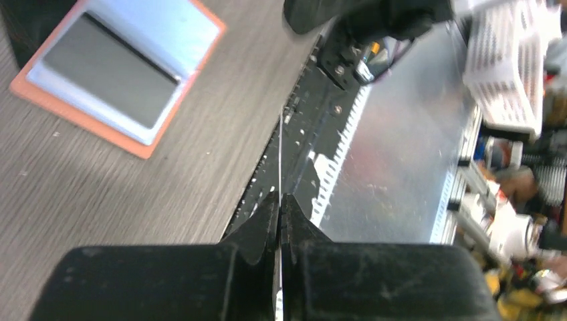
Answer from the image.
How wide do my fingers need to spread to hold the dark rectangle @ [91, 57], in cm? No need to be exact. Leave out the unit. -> 5
